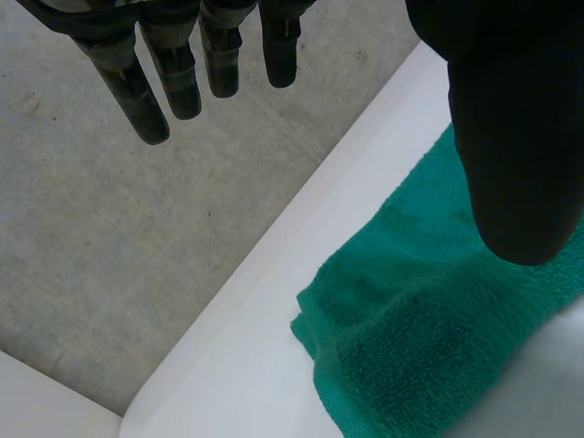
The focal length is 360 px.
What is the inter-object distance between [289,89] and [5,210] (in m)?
0.498

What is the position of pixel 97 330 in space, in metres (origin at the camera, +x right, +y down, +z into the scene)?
(-0.323, 0.180, 0.587)

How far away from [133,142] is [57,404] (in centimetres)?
41.0

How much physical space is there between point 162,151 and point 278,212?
22.6 centimetres

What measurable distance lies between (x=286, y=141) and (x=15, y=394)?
0.559m

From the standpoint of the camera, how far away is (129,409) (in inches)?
23.05

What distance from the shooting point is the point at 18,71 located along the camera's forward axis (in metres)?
0.528

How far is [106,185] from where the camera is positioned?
0.576 m

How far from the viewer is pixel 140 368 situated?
2.006ft

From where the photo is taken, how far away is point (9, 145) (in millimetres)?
532

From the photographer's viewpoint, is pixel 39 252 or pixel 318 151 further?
pixel 318 151

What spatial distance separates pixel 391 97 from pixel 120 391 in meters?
0.696

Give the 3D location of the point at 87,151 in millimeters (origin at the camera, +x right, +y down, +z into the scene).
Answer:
(-326, -111, 564)

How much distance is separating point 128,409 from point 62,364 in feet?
0.423

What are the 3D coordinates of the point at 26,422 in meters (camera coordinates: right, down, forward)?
(-0.343, 0.257, 0.457)

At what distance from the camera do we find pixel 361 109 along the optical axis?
0.701 m

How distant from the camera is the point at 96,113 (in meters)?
0.564

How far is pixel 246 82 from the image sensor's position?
0.632m

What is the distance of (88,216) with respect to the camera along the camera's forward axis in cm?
57.1
